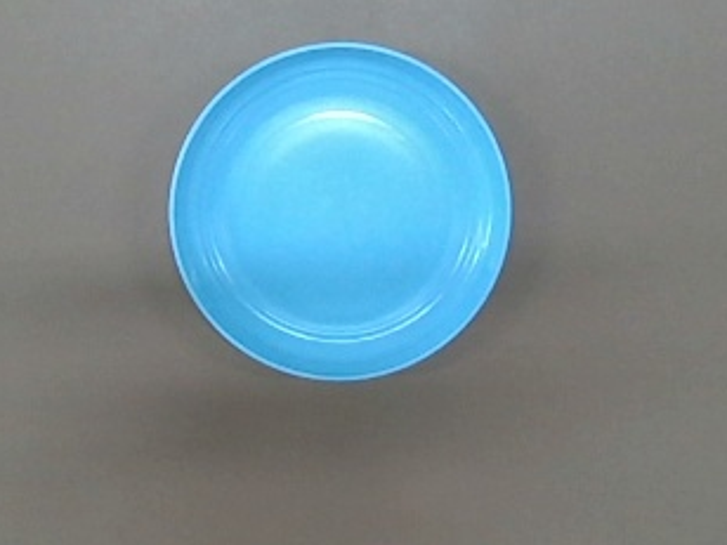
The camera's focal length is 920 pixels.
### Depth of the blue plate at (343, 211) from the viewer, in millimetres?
544 millimetres

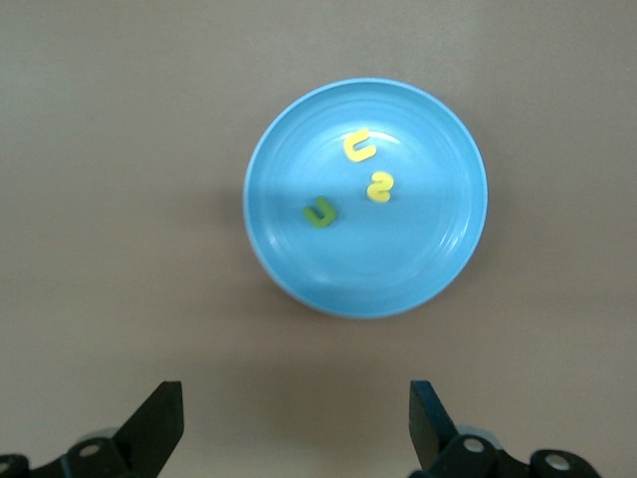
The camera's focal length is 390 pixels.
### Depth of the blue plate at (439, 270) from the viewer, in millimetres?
332 millimetres

